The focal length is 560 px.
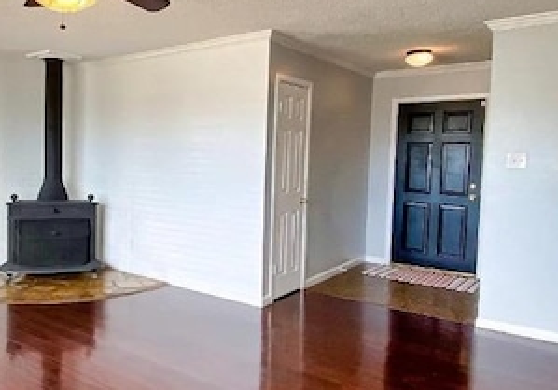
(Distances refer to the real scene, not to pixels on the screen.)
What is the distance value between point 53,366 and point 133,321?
1.06 meters

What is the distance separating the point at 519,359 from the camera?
165 inches

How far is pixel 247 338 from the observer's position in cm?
416

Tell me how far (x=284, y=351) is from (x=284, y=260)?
1.61 m

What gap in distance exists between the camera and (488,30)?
508cm

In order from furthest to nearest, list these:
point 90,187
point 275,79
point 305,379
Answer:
point 90,187
point 275,79
point 305,379

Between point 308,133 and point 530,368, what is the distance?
110 inches

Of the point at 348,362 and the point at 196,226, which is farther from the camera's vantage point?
the point at 196,226

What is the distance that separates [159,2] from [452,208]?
200 inches

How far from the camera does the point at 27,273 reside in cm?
527

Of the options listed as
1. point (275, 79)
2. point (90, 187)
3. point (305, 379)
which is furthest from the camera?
point (90, 187)

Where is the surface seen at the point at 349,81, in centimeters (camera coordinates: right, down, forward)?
(73, -128, 673)

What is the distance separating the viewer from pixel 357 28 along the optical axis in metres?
4.88

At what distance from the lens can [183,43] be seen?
5.26 meters

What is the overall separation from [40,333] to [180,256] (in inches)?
75.1

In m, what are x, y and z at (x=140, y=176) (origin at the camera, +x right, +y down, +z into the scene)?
(-1.48, -0.20, 5.81)

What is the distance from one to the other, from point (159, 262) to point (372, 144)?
3.20 metres

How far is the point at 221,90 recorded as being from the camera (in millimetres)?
5219

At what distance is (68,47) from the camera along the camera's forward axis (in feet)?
17.4

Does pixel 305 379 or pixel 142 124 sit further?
pixel 142 124

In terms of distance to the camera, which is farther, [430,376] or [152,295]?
[152,295]

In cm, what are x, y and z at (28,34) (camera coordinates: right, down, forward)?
(-222, -143, 469)

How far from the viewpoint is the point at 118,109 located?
19.5ft
